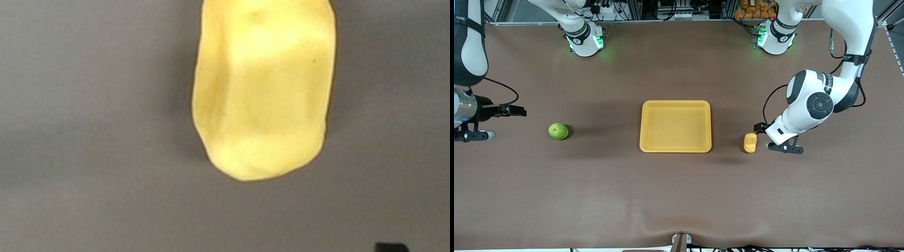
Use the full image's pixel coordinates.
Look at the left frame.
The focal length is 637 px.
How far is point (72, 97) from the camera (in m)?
0.293
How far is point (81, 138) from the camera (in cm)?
29.9
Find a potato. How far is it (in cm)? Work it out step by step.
Position in the image: (264, 71)
Opposite edges: (196, 64), (333, 78)
Span in the image = sqrt((333 - 196)^2 + (78 - 64)^2) = 138 px
Actual span ≈ 5.8 cm
Depth = focal length * actual span / span in the image = 637 * 5.8 / 138 = 26.8 cm
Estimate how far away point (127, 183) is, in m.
0.306
